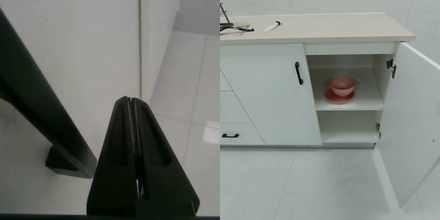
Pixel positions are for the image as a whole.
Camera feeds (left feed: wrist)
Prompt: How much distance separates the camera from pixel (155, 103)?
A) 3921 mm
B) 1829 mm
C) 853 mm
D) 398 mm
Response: C) 853 mm

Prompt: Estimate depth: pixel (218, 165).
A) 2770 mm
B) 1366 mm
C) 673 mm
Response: C) 673 mm

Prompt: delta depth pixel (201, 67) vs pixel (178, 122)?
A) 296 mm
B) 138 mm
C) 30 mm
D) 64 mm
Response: B) 138 mm

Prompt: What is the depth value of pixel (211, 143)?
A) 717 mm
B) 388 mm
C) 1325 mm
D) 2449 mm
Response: A) 717 mm

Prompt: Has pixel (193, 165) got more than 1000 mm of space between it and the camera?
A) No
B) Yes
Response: A) No

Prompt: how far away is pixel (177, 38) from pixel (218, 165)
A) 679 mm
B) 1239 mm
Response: A) 679 mm

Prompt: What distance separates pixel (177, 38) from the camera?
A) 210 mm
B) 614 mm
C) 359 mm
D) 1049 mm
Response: D) 1049 mm

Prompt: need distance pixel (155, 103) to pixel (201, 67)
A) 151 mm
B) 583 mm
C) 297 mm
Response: C) 297 mm

